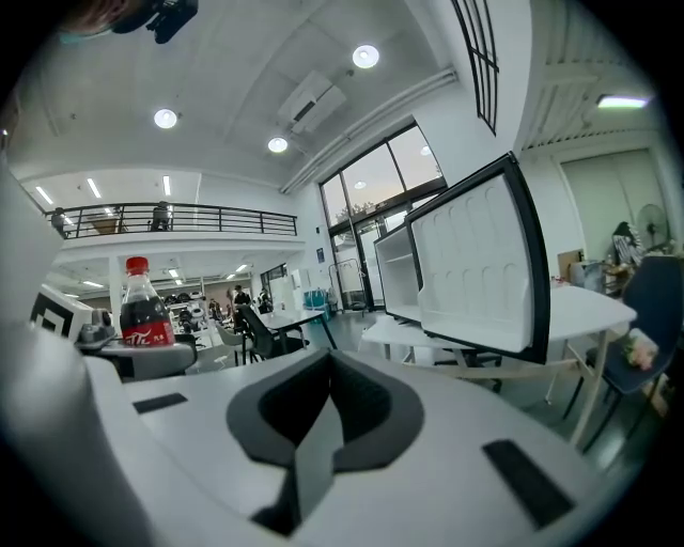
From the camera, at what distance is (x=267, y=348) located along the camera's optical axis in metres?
1.48

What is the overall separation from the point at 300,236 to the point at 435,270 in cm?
512.0

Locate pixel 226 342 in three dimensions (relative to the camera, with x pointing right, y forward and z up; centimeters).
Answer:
(-137.9, 170.5, -87.3)

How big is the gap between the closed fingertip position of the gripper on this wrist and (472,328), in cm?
51.7

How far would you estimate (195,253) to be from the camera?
3.22m

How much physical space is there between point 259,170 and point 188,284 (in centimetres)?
393.8

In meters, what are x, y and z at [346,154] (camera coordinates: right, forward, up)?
(0.286, 3.684, 3.128)

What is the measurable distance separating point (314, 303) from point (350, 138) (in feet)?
14.92

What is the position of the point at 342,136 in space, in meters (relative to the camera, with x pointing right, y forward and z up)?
(0.162, 3.271, 3.372)

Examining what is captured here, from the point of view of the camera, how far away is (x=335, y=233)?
4928 millimetres

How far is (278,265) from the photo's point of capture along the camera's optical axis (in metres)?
5.97

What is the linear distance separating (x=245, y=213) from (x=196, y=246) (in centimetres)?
159.5

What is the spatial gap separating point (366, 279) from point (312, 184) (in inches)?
136.17

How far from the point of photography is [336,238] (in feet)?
16.36

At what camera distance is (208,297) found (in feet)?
13.72

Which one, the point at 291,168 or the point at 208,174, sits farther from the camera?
the point at 291,168

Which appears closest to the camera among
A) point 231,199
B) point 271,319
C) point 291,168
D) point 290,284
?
point 271,319

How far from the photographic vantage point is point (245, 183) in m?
4.03

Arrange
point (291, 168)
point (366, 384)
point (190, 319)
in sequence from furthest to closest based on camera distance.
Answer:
point (291, 168) > point (190, 319) > point (366, 384)

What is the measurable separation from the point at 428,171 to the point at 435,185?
403mm

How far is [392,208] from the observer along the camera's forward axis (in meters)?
3.78

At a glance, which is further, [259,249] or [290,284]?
[290,284]

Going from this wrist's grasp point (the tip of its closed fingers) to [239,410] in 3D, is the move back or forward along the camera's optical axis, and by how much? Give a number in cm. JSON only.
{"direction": "back", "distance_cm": 6.4}

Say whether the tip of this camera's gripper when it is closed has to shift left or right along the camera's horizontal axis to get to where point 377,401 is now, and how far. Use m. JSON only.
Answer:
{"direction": "right", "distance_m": 0.026}

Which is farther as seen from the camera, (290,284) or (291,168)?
(290,284)

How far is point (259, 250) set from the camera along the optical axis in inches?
171.47

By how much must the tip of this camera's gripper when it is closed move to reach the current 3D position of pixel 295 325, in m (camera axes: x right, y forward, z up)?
(-0.406, 1.469, -0.482)
